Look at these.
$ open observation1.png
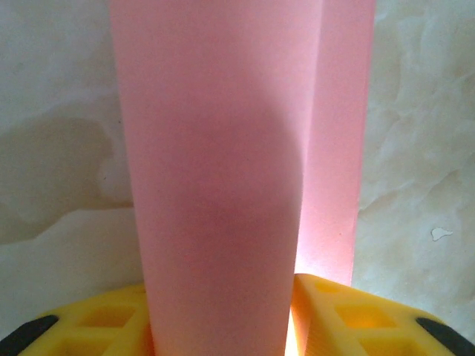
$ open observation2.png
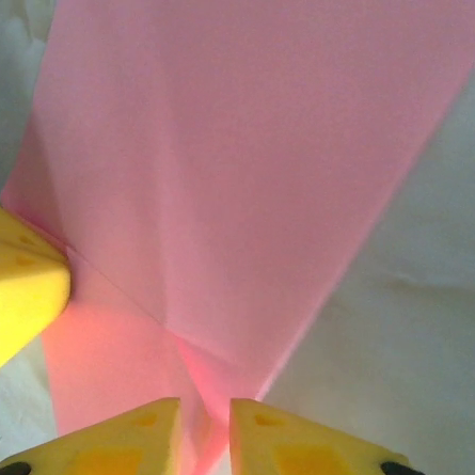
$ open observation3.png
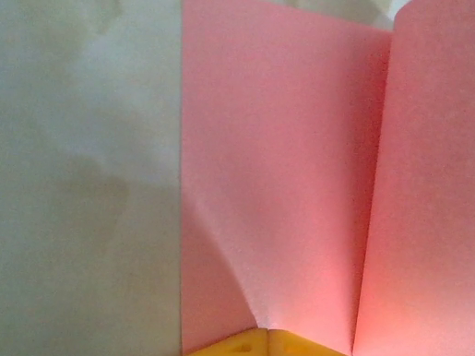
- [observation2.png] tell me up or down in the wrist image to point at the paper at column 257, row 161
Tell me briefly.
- Up, in the image.
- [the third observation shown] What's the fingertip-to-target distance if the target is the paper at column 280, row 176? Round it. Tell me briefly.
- I estimate 2 inches.
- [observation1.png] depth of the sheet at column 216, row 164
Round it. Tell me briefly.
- I'd estimate 2 inches.
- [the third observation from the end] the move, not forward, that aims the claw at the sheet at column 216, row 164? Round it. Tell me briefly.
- 0 inches left and 2 inches up to line up with the sheet at column 216, row 164.
